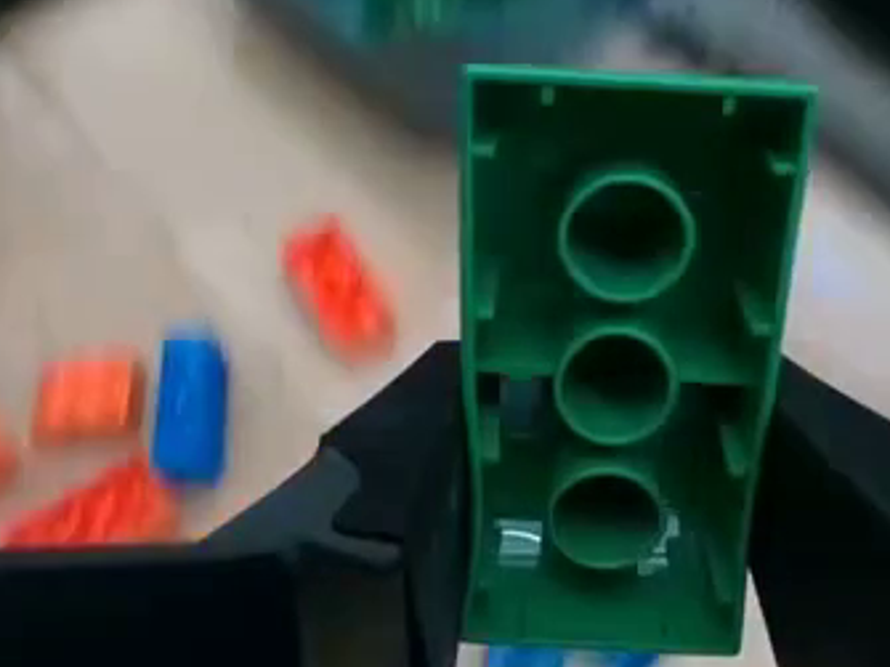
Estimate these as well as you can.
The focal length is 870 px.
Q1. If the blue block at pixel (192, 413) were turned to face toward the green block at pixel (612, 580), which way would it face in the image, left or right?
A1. right

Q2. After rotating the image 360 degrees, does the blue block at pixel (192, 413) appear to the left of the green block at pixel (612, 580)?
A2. yes

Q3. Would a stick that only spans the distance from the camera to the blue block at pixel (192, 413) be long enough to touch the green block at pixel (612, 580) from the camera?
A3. yes

